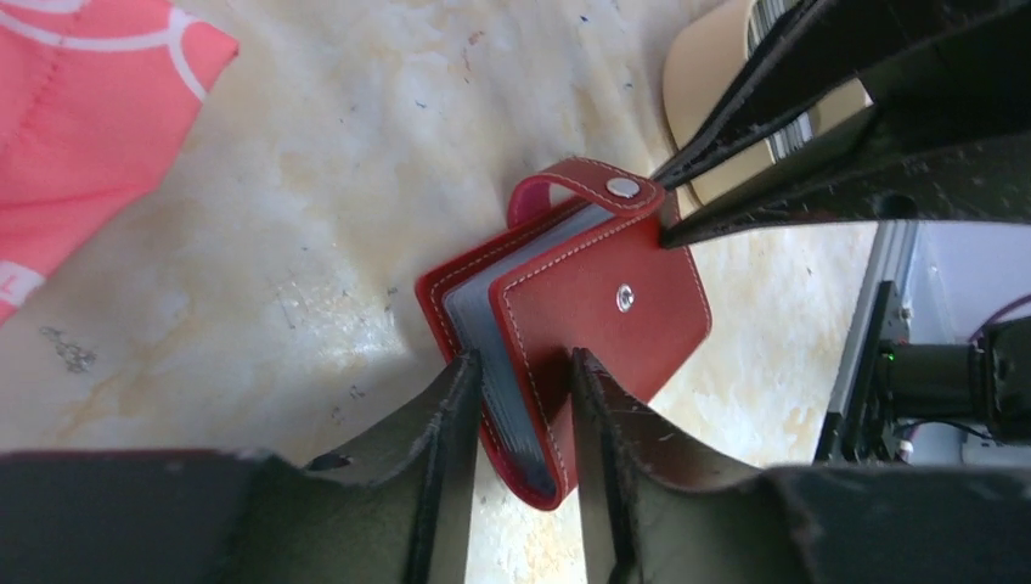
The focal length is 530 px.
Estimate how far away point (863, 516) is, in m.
0.030
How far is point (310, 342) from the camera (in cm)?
12.7
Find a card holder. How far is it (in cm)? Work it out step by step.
Pixel: (603, 292)
Endpoints: (492, 240), (645, 400)
Apparent size = √((645 − 492)² + (400 − 240)²) = 221 px
Physical size ≈ 7.2 cm
Depth = focal length × physical size / apparent size = 530 × 7.2 / 221 = 17.3 cm
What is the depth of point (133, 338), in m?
0.103
